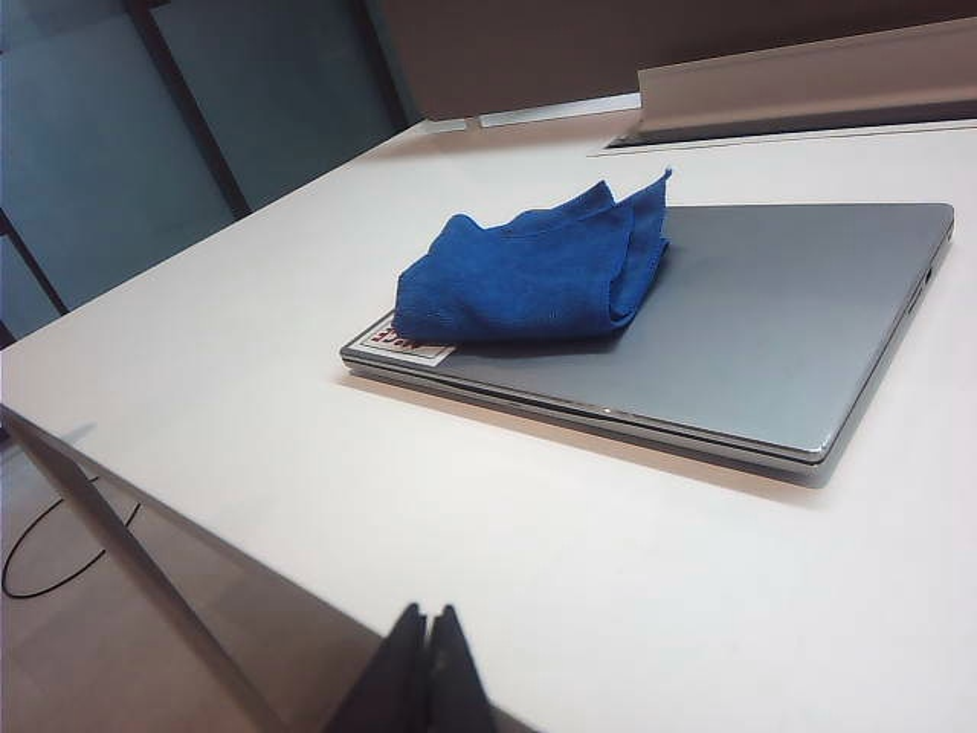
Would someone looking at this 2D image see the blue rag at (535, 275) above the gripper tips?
yep

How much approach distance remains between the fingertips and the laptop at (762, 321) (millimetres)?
262 millimetres

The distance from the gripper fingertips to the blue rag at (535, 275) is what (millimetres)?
368 millimetres

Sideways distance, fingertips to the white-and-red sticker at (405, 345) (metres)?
left 0.059 metres

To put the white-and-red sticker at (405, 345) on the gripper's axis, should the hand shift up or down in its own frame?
down

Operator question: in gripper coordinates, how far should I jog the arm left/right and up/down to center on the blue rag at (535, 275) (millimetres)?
right 26 millimetres and down 104 millimetres

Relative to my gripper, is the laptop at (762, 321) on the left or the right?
right

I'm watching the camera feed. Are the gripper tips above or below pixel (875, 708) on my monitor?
above

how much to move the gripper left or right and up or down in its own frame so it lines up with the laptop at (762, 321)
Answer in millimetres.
right 142 millimetres and down 89 millimetres

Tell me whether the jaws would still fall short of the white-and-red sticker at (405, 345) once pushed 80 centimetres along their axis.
nope

